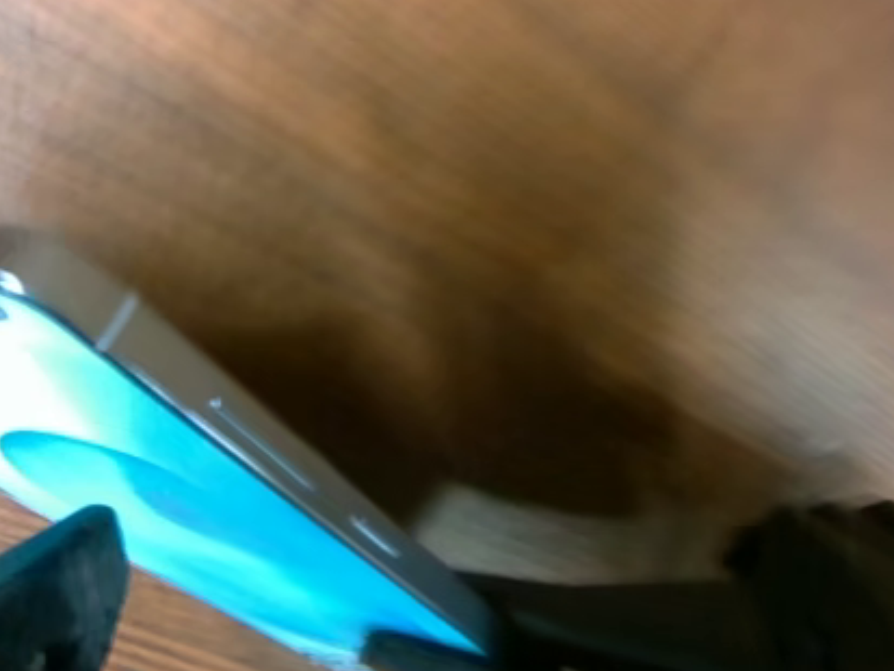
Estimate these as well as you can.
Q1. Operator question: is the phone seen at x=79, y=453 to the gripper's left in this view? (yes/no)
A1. Yes.

